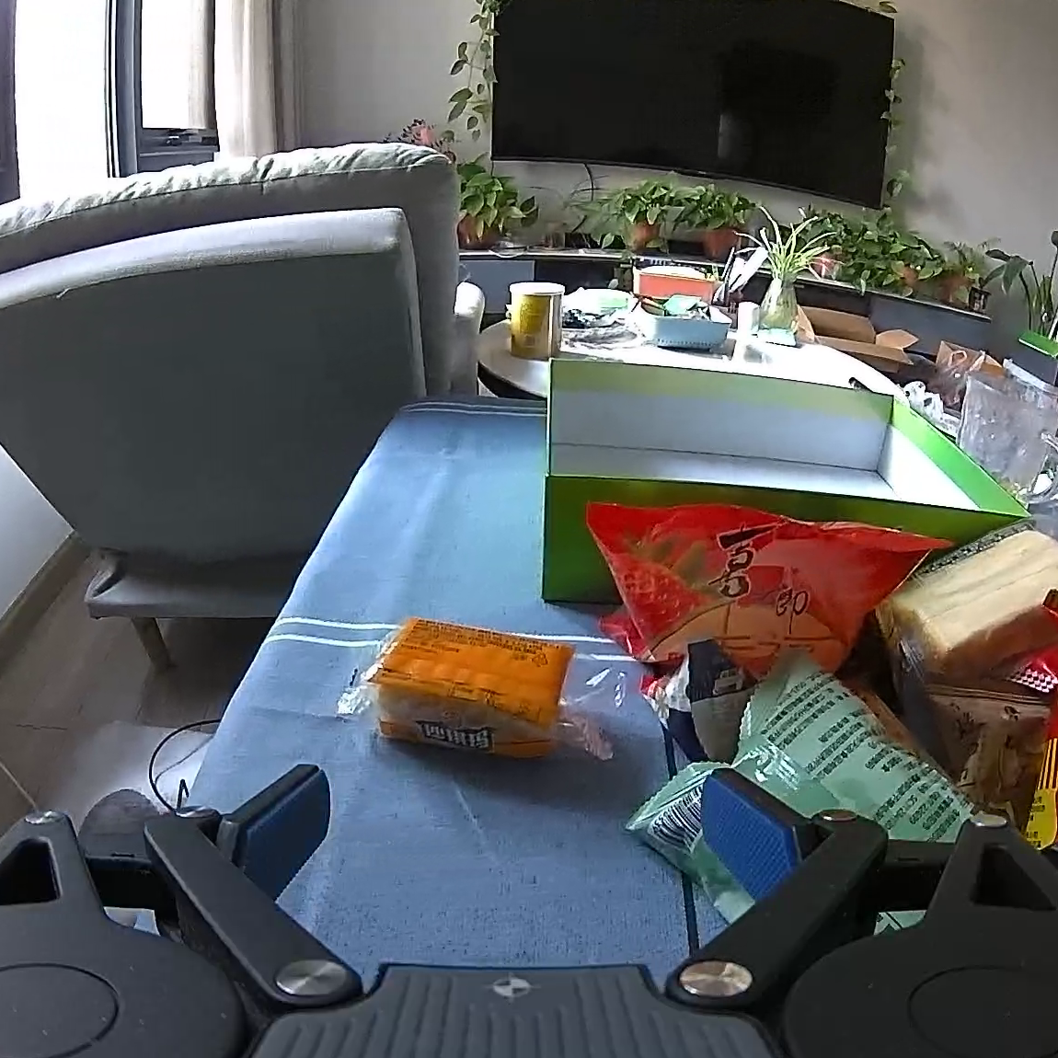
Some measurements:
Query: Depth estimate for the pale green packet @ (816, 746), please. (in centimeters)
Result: Roughly 19.3cm.
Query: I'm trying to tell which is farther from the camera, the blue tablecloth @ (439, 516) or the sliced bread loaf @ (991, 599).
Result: The blue tablecloth.
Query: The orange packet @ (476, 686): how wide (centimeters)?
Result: Roughly 4.8cm.
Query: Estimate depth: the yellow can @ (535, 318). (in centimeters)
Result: Roughly 102.3cm.
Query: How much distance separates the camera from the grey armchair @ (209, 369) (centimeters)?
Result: Roughly 61.6cm.
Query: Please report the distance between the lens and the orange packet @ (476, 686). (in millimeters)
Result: Roughly 247mm.
